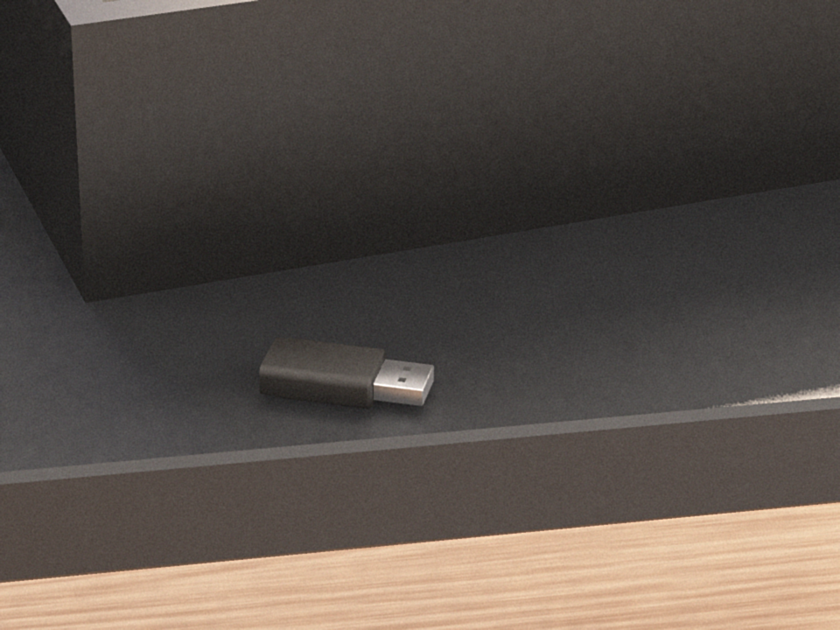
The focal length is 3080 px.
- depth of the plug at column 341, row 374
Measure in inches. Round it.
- roughly 28 in
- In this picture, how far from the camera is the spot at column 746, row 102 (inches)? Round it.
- roughly 32 in
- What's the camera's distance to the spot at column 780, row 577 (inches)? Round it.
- roughly 78 in
